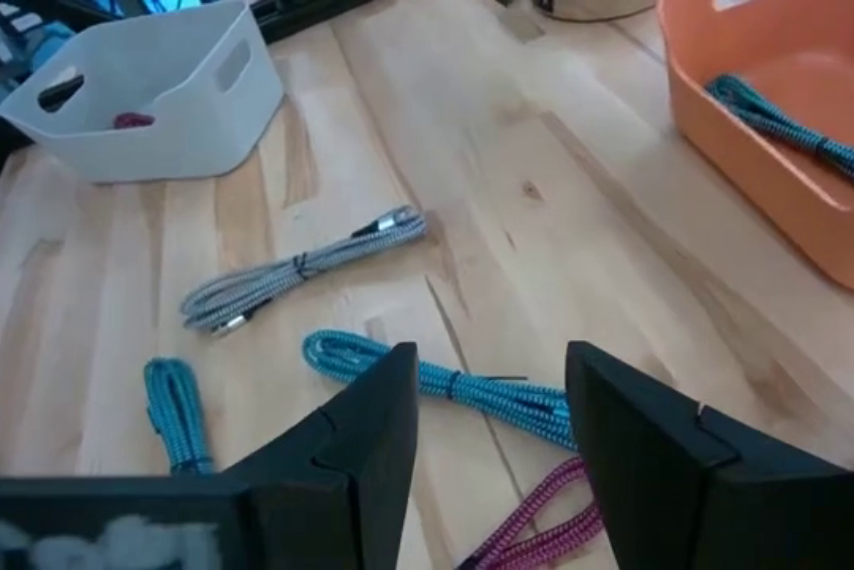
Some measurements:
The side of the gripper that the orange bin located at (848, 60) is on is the right.
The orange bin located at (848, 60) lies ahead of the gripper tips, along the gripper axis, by 251 millimetres.
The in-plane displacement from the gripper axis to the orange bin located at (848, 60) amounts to 235 millimetres right and 73 millimetres up.
